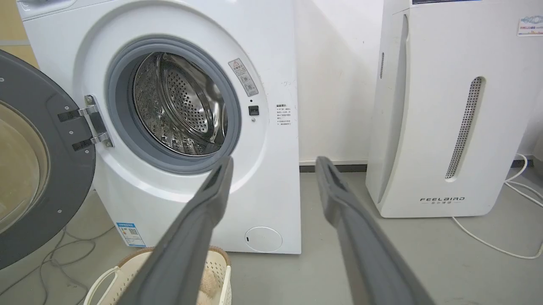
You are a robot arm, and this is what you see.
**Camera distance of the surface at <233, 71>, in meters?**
Maybe 0.438 m.

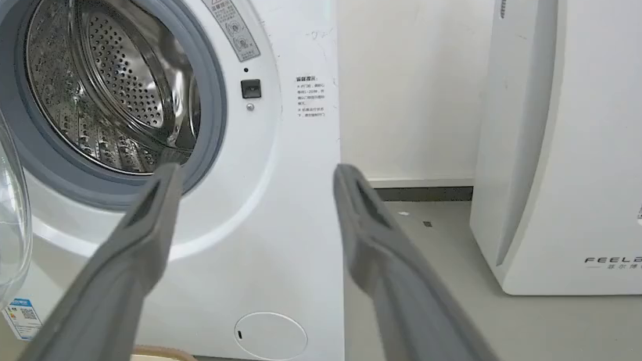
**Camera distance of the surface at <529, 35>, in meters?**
Maybe 0.592 m.

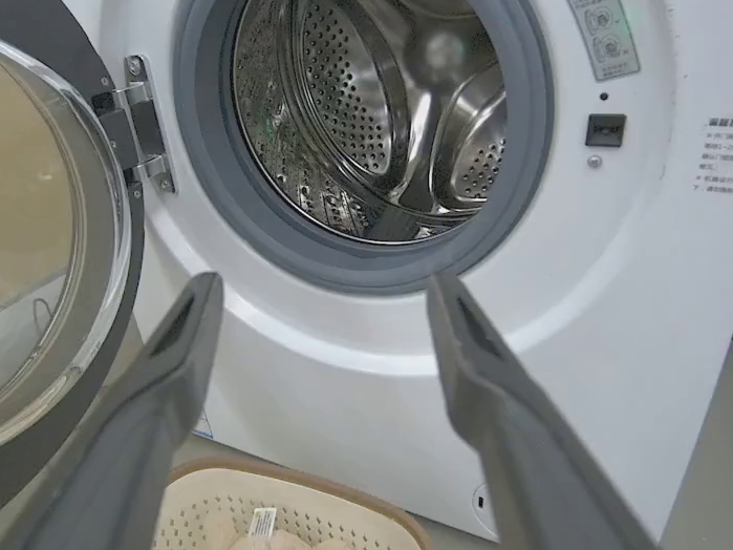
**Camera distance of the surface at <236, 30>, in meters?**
Maybe 0.465 m.

